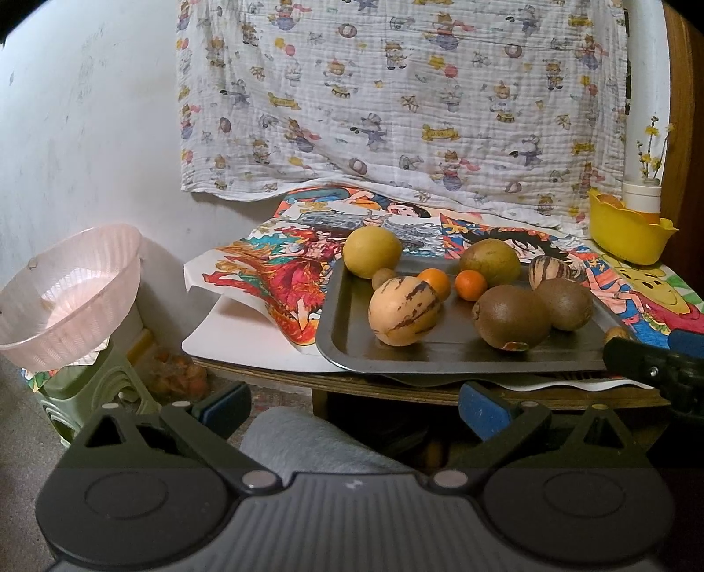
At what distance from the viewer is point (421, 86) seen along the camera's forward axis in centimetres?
49.0

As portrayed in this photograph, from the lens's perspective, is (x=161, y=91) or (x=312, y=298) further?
(x=161, y=91)

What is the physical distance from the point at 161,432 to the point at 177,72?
821 mm

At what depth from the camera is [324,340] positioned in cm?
22.8

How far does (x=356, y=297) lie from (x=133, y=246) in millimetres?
680

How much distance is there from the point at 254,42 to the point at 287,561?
2.498 ft

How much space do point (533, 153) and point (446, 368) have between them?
550mm

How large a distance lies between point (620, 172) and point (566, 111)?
198 millimetres

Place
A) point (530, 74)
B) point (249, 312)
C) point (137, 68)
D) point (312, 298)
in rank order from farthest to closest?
point (137, 68)
point (530, 74)
point (312, 298)
point (249, 312)

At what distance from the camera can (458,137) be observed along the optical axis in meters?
0.53

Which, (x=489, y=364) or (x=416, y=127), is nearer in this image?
(x=489, y=364)

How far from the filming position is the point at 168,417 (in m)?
0.08

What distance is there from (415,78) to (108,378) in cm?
93.6

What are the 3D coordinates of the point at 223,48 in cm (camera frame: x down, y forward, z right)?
(-55.2, 49.3, -28.1)

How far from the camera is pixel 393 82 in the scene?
0.49 meters

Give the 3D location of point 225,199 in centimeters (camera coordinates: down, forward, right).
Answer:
(-25.0, 70.0, -30.5)

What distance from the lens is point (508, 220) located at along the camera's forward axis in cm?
58.9

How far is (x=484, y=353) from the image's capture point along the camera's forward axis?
24.9 cm

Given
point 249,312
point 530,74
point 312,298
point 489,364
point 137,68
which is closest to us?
point 489,364

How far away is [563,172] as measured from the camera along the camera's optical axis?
0.53 meters

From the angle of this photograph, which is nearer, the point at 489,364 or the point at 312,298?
the point at 489,364

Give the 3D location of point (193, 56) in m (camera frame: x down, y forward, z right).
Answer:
(-0.559, 0.504, -0.362)

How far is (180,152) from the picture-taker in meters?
0.64
